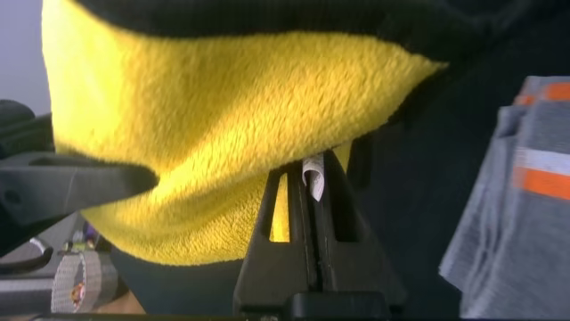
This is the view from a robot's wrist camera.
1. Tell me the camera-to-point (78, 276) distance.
1792mm
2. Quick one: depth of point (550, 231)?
192mm
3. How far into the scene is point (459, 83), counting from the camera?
291mm
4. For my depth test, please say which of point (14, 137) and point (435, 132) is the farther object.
point (435, 132)
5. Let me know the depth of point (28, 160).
118mm
